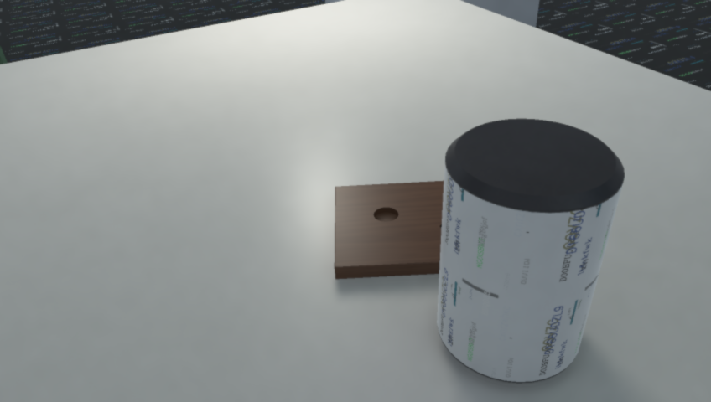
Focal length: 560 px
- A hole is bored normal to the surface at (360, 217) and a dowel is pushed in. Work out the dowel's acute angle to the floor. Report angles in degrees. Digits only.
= 90
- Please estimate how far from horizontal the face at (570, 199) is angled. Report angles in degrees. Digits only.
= 45
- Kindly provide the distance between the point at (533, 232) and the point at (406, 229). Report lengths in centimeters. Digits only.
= 15.1
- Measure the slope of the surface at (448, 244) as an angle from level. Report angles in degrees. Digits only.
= 90
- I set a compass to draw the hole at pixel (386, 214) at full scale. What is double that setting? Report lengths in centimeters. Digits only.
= 1.7
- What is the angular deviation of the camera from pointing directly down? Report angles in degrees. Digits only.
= 56
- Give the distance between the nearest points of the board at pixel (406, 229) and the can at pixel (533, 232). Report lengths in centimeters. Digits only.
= 1.1
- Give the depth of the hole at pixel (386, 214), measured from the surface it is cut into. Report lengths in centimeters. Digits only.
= 0.4
